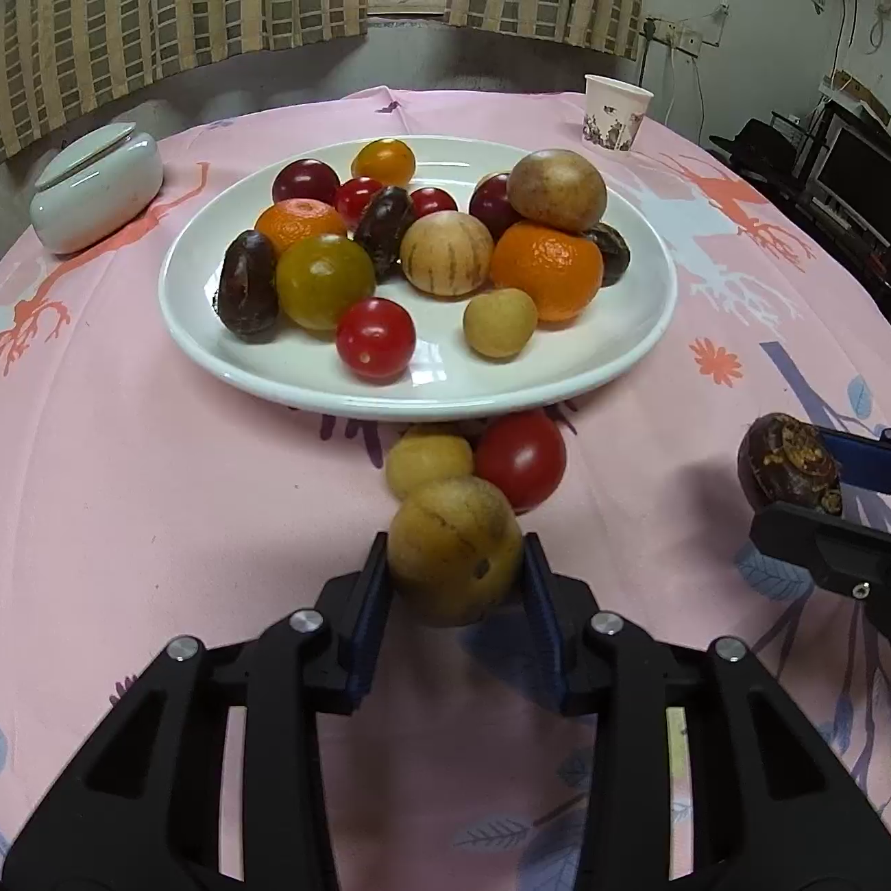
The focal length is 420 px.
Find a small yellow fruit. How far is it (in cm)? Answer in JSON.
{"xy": [428, 460], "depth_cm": 12.4}
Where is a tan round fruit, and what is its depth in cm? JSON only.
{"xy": [456, 549], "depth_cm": 9.7}
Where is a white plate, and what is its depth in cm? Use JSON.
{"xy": [627, 357], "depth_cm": 13.1}
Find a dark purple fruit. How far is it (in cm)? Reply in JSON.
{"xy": [788, 467], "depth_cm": 9.1}
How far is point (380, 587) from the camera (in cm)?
9.7
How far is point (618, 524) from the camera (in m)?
0.14
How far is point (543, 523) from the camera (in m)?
0.14
